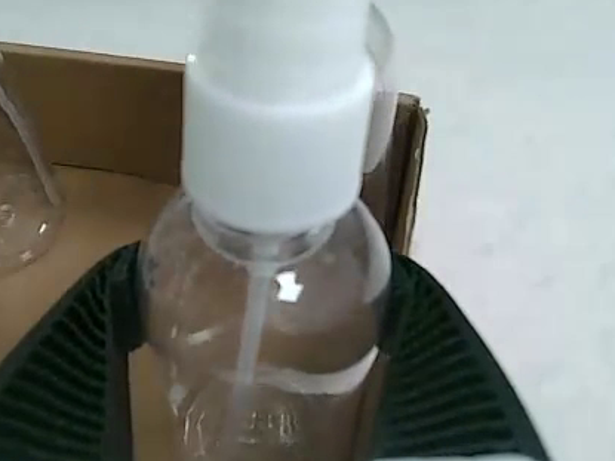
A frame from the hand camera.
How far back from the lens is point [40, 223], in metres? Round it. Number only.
0.23
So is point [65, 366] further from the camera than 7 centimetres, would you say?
yes
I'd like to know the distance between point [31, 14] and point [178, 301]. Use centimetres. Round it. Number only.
28
